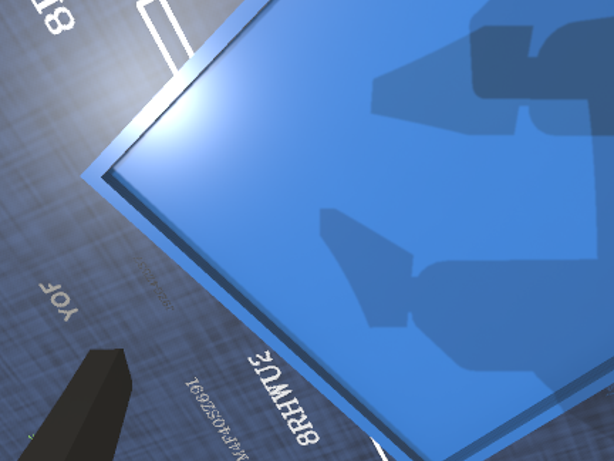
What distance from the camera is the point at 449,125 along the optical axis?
0.719 feet

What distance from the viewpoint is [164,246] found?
24.1 centimetres

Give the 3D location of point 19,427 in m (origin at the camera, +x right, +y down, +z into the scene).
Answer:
(-0.137, 0.094, 0.299)

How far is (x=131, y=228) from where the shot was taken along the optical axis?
250mm

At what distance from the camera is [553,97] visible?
21.2 cm

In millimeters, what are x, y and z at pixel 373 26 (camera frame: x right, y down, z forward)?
(22, -68, 208)

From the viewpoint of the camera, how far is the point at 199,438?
0.958 ft

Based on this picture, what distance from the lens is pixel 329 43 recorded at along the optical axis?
212 mm

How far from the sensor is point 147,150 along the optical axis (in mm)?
233

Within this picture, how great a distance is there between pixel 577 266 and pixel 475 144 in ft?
0.21

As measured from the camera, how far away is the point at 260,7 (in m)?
0.20
